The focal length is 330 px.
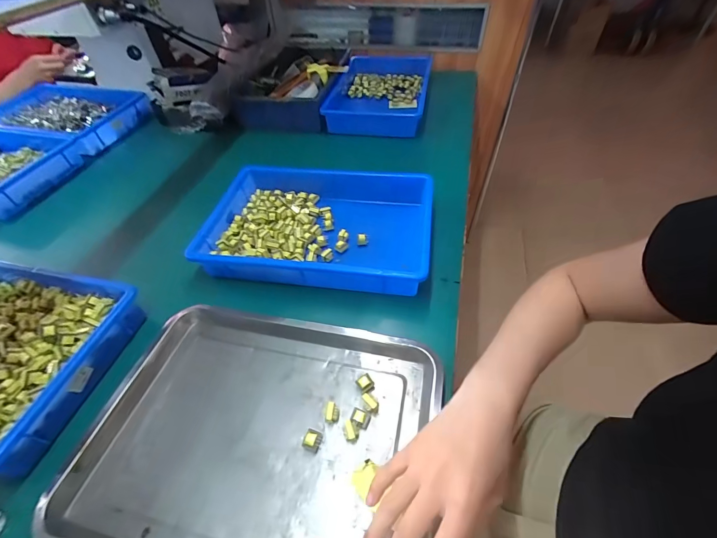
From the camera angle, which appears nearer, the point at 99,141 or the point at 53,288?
the point at 53,288

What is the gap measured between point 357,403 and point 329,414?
0.037 metres

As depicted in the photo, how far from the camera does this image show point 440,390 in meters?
0.385

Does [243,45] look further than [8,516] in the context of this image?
Yes

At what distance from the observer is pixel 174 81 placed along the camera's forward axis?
0.814 meters

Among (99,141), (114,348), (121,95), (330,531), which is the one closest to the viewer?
(330,531)

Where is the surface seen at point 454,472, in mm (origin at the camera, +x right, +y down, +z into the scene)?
(75, 159, 256)

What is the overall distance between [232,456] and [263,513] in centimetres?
6.9

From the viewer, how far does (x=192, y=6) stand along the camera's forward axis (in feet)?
3.233

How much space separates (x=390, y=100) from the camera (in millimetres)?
881

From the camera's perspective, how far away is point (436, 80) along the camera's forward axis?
97.4 centimetres

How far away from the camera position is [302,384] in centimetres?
42.2

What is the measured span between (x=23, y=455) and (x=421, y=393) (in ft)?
1.462

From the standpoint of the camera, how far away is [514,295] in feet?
5.754

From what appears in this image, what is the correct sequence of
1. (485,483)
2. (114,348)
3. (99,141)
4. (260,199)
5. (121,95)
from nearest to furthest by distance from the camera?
(485,483) → (114,348) → (260,199) → (99,141) → (121,95)

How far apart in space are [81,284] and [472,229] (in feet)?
4.651

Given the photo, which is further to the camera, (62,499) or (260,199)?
(260,199)

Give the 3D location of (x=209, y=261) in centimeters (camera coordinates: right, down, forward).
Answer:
(-22.4, -1.2, 49.5)

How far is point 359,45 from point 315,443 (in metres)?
1.180

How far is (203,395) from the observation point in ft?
1.367

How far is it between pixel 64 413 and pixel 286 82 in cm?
81.1

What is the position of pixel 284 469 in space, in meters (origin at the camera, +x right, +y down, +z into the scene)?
(-0.082, 0.222, 0.363)

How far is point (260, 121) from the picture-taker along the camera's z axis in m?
0.829
